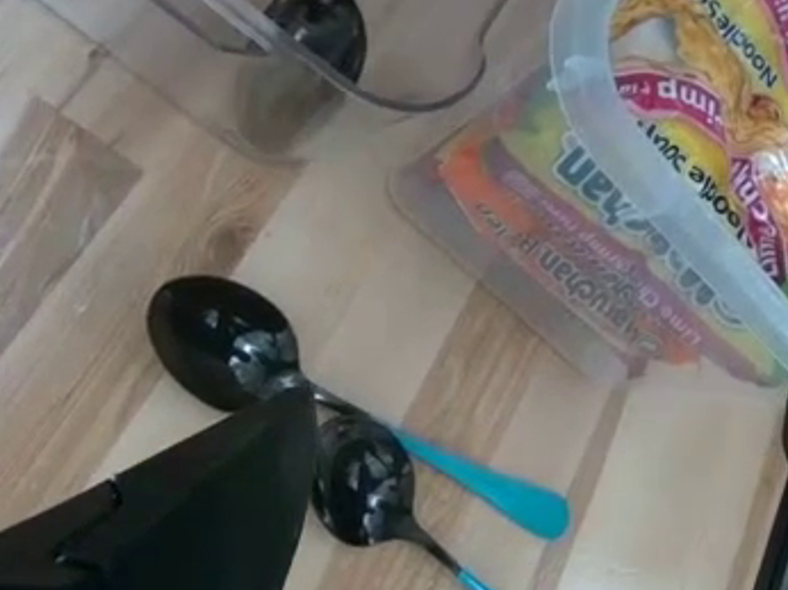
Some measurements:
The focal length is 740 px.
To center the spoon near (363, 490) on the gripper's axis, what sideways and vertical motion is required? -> 5.9 centimeters left / 10.4 centimeters down
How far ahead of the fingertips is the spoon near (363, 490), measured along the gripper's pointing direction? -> about 12.9 centimeters
